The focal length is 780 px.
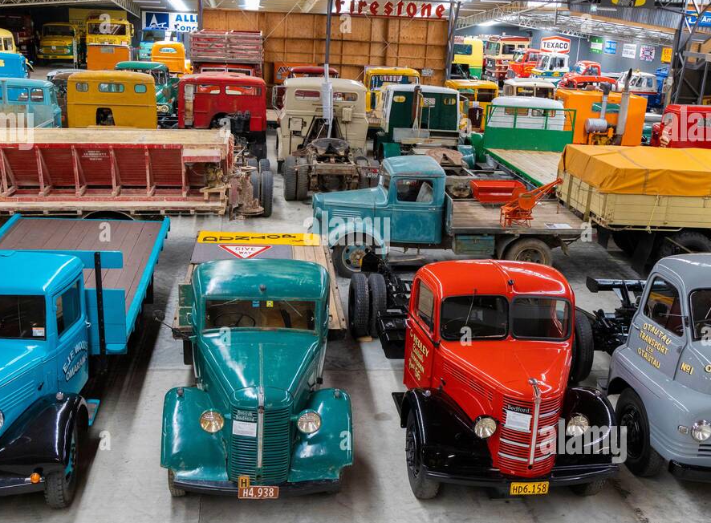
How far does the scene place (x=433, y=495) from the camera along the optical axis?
6.83 m

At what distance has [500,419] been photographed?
21.3 feet

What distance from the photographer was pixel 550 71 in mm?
42463

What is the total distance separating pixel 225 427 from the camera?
6.37 m

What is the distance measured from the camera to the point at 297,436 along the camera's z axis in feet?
21.5

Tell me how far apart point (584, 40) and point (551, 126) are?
42.1 meters

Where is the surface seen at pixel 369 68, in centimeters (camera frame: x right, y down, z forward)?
(51, -706, 2856)

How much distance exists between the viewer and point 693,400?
6.70 meters

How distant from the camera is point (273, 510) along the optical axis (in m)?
6.60

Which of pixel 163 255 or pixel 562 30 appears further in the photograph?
pixel 562 30

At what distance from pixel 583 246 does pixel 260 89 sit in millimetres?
9115

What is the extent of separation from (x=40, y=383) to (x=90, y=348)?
1.23 metres

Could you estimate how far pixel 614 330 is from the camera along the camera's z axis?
373 inches

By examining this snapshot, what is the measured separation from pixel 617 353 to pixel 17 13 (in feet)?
172

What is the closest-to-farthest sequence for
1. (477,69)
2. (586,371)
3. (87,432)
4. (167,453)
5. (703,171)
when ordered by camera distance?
1. (167,453)
2. (87,432)
3. (586,371)
4. (703,171)
5. (477,69)

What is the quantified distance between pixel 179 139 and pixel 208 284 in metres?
7.12

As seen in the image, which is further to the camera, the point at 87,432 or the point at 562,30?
the point at 562,30

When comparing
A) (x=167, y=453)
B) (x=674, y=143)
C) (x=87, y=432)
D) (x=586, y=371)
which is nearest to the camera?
(x=167, y=453)

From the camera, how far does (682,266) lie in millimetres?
7481

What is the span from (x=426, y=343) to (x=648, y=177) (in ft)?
21.1

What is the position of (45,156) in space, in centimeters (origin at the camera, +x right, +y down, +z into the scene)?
(-519, -175, 1299)

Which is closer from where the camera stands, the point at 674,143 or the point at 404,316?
the point at 404,316

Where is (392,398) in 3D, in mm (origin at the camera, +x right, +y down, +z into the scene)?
(419, 1571, 8918)
